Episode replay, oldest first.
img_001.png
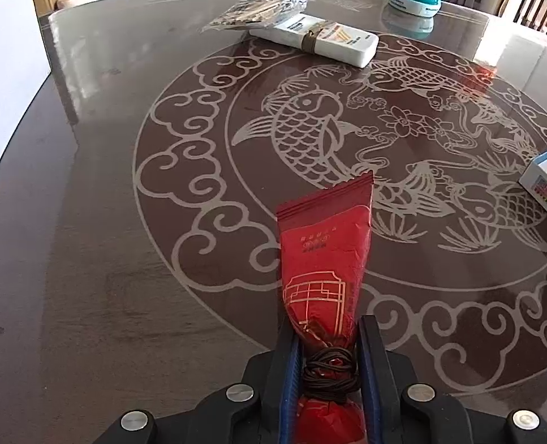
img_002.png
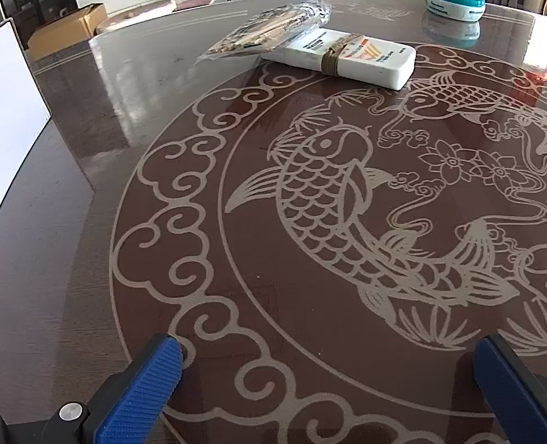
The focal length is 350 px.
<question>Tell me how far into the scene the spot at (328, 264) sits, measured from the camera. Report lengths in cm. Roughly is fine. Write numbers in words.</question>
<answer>thirteen centimetres</answer>
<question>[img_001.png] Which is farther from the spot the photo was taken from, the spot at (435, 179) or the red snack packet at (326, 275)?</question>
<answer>the spot at (435, 179)</answer>
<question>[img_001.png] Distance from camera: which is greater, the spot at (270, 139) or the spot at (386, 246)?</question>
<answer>the spot at (270, 139)</answer>
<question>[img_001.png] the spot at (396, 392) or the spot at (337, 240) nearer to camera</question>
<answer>the spot at (396, 392)</answer>
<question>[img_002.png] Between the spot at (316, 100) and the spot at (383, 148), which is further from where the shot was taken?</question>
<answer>the spot at (316, 100)</answer>
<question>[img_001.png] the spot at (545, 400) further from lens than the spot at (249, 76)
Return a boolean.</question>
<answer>false</answer>
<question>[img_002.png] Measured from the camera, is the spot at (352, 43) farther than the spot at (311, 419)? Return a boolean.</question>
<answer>true</answer>
